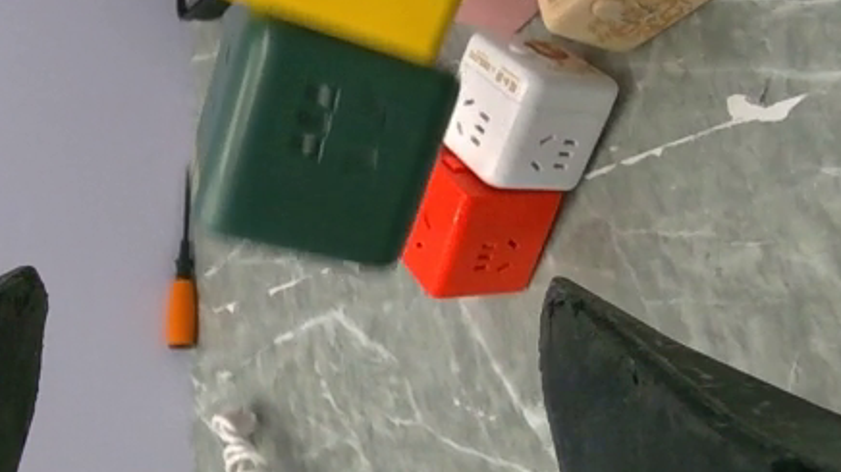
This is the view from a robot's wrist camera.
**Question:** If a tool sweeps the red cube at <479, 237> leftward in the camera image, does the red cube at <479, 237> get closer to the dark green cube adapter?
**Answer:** yes

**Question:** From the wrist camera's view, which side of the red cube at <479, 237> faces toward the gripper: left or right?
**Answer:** left

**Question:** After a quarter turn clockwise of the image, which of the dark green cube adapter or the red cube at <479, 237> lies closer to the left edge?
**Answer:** the red cube

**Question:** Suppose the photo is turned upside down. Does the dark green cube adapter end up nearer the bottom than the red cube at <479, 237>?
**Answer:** yes

